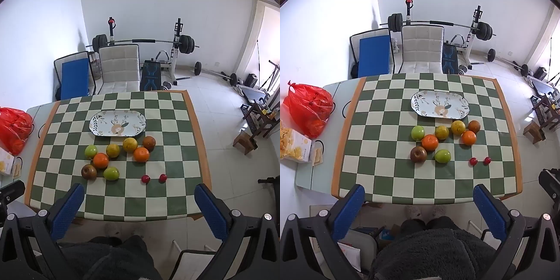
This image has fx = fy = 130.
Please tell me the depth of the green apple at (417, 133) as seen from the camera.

Around 502 mm

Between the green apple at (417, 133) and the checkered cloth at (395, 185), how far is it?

Around 215 mm

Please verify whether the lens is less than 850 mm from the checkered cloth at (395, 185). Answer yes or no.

Yes

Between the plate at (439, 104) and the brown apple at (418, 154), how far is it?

Around 278 mm

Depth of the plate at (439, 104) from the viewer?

Around 605 mm

